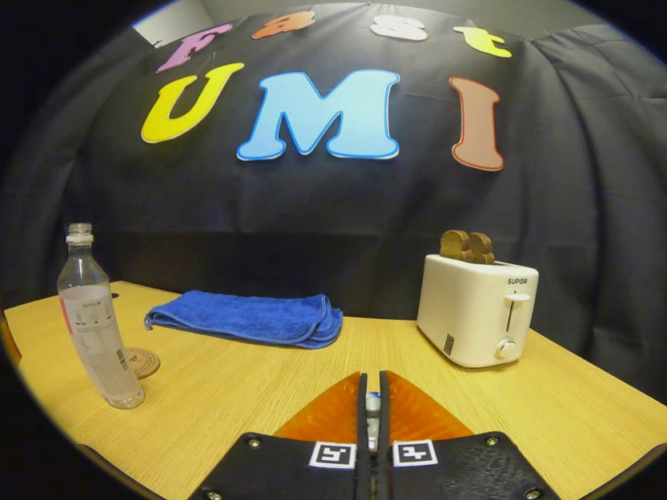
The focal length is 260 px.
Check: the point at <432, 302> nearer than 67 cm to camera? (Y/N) Y.
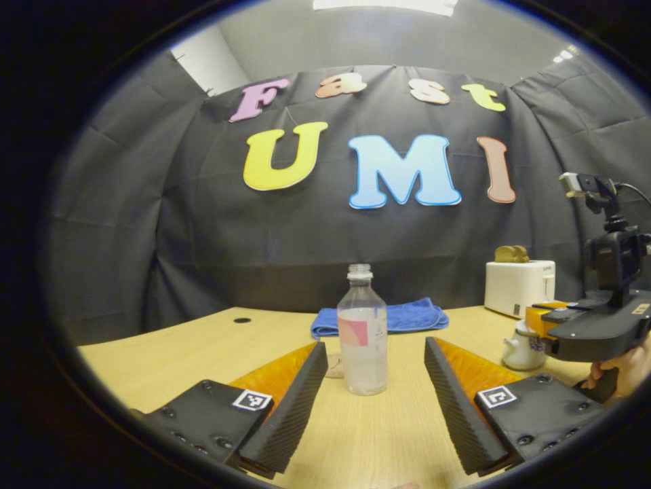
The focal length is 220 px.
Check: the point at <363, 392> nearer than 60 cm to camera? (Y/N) Y.
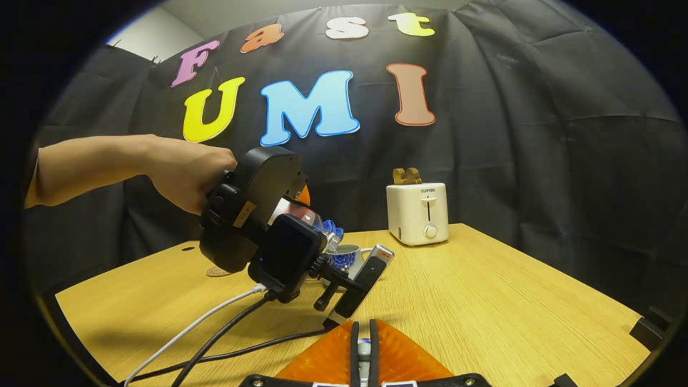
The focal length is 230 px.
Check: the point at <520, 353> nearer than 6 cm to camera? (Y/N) N.
